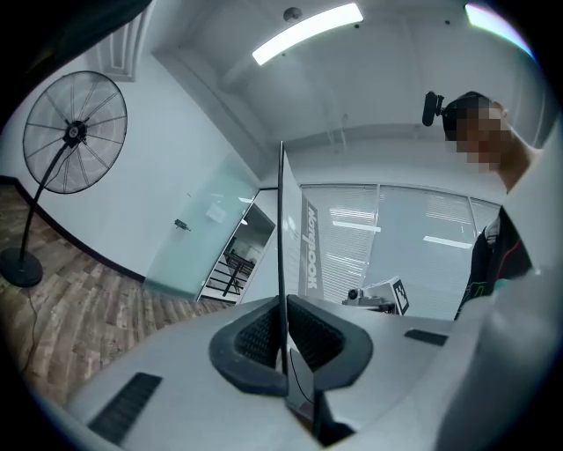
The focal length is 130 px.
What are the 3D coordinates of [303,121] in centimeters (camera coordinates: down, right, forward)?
(-184.3, 35.6, 197.5)

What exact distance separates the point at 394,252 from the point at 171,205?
8.112 ft

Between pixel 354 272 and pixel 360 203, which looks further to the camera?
pixel 360 203

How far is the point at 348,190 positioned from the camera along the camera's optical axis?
1.477m

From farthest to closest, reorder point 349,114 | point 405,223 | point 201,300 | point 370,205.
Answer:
point 201,300
point 349,114
point 370,205
point 405,223

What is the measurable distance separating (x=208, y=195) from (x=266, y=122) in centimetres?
186.6

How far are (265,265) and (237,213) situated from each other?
1.135 meters

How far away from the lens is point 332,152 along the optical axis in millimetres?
1964

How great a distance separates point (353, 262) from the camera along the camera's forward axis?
106.2 centimetres

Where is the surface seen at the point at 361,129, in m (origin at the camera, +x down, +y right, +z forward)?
(-1.582, 1.266, 1.684)

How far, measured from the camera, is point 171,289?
1.474 meters

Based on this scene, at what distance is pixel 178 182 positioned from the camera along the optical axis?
1.446 meters

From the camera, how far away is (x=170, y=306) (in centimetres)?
122.4

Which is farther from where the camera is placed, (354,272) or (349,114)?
(349,114)

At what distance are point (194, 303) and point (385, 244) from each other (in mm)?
2576

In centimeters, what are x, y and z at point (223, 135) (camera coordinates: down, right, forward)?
(-148.1, -96.5, 179.9)

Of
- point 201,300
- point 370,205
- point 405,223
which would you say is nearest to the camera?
point 405,223

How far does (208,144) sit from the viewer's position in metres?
1.655

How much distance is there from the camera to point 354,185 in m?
1.461

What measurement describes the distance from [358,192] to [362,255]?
75.8 centimetres

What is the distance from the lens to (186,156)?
1473mm

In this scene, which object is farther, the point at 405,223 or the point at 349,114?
the point at 349,114

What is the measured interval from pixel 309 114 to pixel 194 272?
3.117 meters
